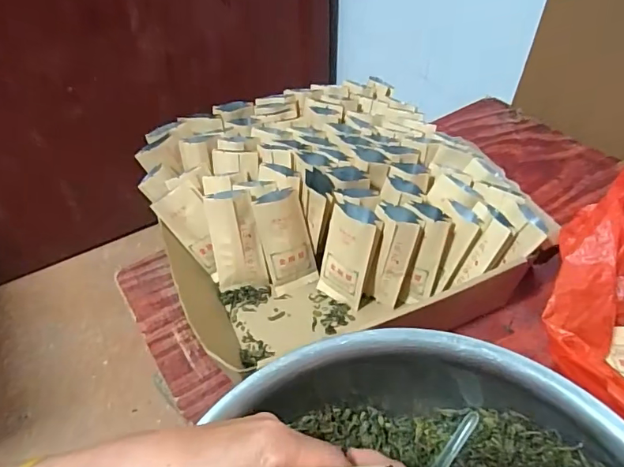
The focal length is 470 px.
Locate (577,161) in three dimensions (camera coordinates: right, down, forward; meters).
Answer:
(0.360, -0.098, 0.646)

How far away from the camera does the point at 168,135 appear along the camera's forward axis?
0.52 metres

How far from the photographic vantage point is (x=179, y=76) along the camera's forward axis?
1047mm

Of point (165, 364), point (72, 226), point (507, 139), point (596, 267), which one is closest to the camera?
point (596, 267)

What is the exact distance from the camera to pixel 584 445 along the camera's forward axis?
31.4cm

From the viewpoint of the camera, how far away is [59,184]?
102.0 centimetres

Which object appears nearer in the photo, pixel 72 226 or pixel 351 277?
pixel 351 277

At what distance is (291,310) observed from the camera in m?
0.50

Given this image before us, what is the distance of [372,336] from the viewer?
1.167ft

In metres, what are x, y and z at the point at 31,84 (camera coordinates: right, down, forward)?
(-0.526, -0.281, 0.892)

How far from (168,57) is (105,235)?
461mm

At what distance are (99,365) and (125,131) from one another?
0.51 m

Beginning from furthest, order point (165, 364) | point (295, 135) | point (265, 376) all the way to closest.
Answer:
point (295, 135) → point (165, 364) → point (265, 376)

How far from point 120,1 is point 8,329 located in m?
0.77

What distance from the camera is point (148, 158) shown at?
20.74 inches

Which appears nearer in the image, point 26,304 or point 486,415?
point 486,415

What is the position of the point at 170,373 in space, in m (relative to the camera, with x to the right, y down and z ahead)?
(-0.137, 0.135, 0.459)

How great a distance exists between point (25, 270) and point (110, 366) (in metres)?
0.34

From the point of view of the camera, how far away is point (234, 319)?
19.43 inches

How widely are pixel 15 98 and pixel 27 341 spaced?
545mm

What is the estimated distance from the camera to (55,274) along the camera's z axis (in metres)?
1.17

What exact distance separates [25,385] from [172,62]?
77.2cm

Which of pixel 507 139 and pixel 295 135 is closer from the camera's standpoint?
pixel 295 135
